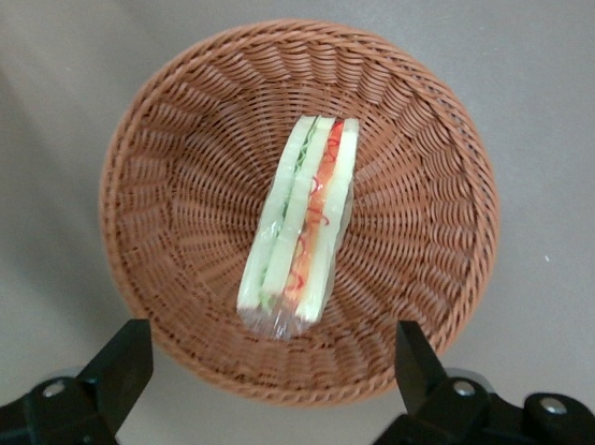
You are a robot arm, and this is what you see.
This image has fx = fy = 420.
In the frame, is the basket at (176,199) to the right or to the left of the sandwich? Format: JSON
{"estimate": "left"}
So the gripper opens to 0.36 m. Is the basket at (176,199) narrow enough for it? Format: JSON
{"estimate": true}
